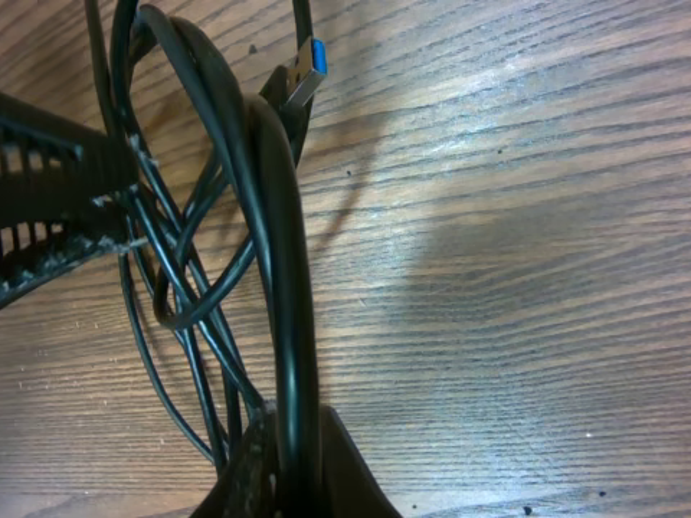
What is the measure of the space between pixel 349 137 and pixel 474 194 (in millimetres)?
54

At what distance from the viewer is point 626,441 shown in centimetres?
18.0

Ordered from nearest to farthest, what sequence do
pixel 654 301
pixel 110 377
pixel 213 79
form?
pixel 213 79 < pixel 654 301 < pixel 110 377

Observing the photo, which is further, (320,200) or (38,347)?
(38,347)

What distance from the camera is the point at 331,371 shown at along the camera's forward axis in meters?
0.205

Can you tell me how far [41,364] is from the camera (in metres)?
0.251

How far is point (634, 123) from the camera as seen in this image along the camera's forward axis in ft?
0.538

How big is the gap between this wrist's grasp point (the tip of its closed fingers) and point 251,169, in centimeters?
5.4

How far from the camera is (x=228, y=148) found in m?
0.075

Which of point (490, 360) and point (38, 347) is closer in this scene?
point (490, 360)

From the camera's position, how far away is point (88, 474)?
0.832ft

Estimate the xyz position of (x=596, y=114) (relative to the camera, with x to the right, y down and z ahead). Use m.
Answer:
(0.086, -0.050, 0.166)

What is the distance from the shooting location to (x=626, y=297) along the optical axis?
0.566 feet

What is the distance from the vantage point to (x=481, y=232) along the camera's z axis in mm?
182

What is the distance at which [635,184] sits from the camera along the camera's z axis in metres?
0.167

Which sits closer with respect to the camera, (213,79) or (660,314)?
(213,79)

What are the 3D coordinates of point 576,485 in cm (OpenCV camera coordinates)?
(8.9, 8.7, 18.6)

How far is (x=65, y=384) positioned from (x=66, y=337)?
0.093 ft

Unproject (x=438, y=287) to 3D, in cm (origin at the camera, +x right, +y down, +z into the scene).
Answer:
(3.6, 1.1, 18.9)

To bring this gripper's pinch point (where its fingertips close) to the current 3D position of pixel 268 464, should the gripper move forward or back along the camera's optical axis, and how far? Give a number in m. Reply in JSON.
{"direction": "back", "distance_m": 0.027}

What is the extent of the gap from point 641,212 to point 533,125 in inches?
1.84

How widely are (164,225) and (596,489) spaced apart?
19.2 cm

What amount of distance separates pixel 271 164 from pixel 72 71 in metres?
0.204

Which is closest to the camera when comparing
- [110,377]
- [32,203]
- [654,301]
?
[32,203]

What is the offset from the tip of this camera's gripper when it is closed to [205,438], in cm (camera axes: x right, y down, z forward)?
(-6.3, 5.5, 13.3)

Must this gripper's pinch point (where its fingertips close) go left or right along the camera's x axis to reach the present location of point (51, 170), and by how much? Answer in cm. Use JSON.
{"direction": "left", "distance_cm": 7.3}

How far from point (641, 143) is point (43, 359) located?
29.8 centimetres
